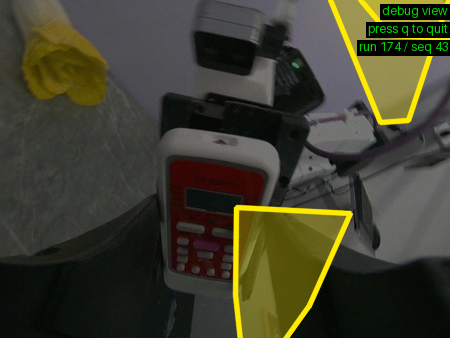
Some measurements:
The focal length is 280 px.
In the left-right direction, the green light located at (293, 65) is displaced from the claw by 0.067m to the right.
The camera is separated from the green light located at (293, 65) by 0.249m.
